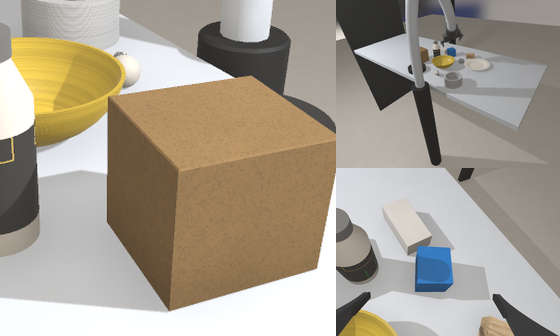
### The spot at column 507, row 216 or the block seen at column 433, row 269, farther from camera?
the spot at column 507, row 216

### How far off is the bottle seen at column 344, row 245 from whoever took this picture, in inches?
5.7 inches

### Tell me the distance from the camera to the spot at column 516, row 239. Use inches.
54.9 inches

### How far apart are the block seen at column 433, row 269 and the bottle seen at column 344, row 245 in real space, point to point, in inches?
4.3 inches

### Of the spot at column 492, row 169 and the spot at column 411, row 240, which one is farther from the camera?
the spot at column 492, row 169

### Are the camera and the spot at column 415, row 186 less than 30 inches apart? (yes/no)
yes

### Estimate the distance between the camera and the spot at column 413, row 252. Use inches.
10.6 inches

